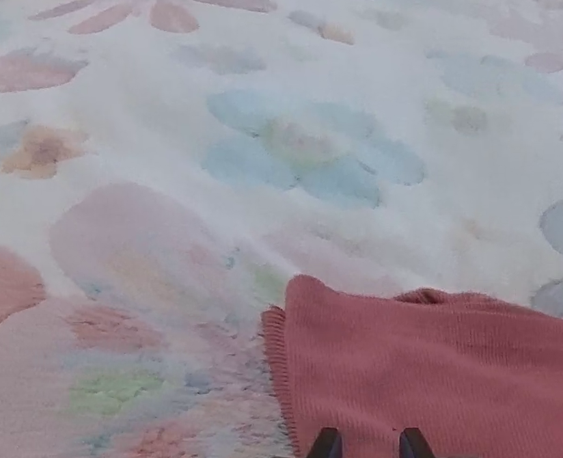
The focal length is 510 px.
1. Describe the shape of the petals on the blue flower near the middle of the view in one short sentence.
The petals are rounded ovals.
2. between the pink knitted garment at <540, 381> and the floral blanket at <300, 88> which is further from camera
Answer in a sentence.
Between the pink knitted garment at <540, 381> and the floral blanket at <300, 88>, the one lying at greater depth is the floral blanket.
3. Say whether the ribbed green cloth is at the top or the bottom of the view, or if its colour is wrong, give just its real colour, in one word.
Pink
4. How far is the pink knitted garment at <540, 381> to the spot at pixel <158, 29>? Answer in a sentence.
As the crow flies, the pink knitted garment at <540, 381> to the spot at pixel <158, 29> is 0.495m.
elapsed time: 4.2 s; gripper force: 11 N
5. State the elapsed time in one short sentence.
The elapsed time is 4.2 s.
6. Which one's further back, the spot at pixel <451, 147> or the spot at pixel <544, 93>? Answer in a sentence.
Comparing the spot at pixel <451, 147> with the spot at pixel <544, 93>, the object at greater depth is the spot at pixel <544, 93>.
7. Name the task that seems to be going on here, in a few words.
Handling or folding a cloth item
